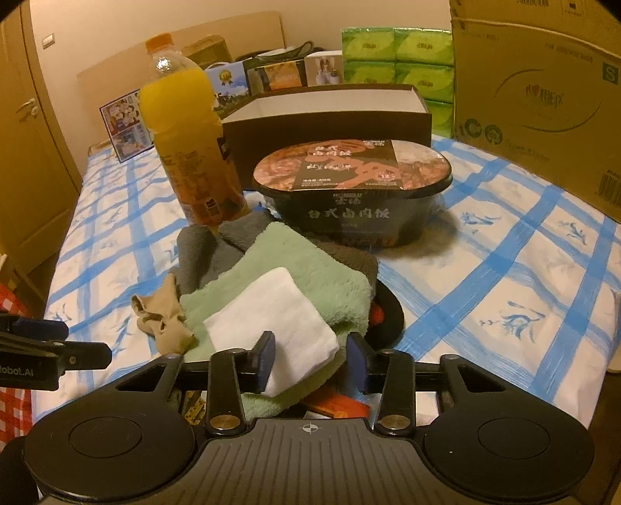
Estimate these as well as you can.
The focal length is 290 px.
What is the distance between the camera and the spot at (209, 121)? Use centimetres.
=> 28 centimetres.
For this photo, is the spot at (318, 36) or the spot at (284, 86) closer to the camera?
=> That's the spot at (284, 86).
Does the spot at (424, 159) sit beyond the 10 centimetres mark from the camera? Write 1 for yes and 0 for no.
=> 1
hey which is further back, the spot at (193, 53) or the spot at (480, 330)
=> The spot at (193, 53) is farther.
What depth does the camera see the spot at (310, 341) at? Use centimetres.
=> 16 centimetres from the camera.
Give the 3D distance separating the spot at (480, 330) and the spot at (209, 121). Use centimetres.
=> I'd say 35 centimetres.
What's the as-the-crow-flies distance from the spot at (284, 86) to the spot at (318, 36)? Use centimetres.
=> Roughly 96 centimetres.
Between the spot at (193, 53) and the spot at (424, 159), how far is it? Use centimetres.
=> They're about 153 centimetres apart.
